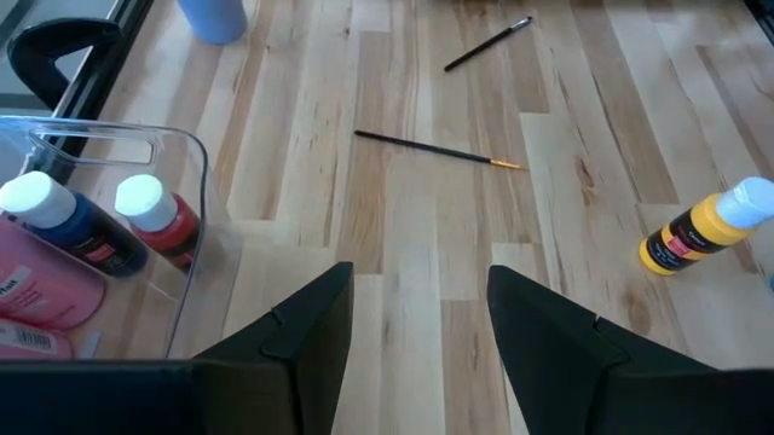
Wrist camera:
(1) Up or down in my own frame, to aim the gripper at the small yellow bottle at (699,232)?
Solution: Move down.
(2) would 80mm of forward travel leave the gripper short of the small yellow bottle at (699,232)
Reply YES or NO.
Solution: YES
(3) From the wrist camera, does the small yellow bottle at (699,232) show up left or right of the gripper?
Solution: Right for the small yellow bottle at (699,232).
